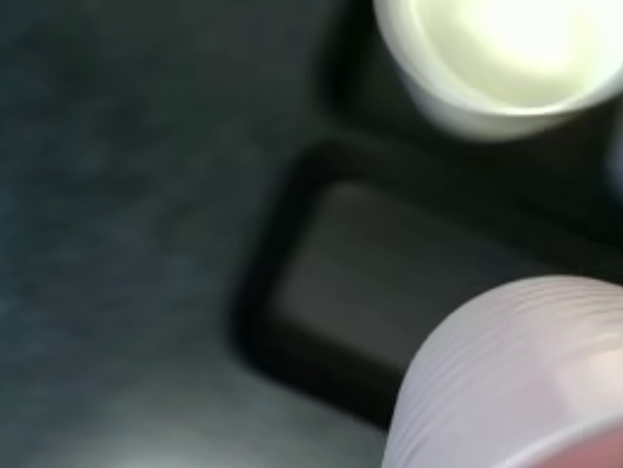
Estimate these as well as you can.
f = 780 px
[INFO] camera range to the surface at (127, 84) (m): 0.321
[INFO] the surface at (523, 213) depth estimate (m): 0.295
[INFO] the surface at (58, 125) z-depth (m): 0.322
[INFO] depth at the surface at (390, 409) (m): 0.291
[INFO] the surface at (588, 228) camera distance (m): 0.292
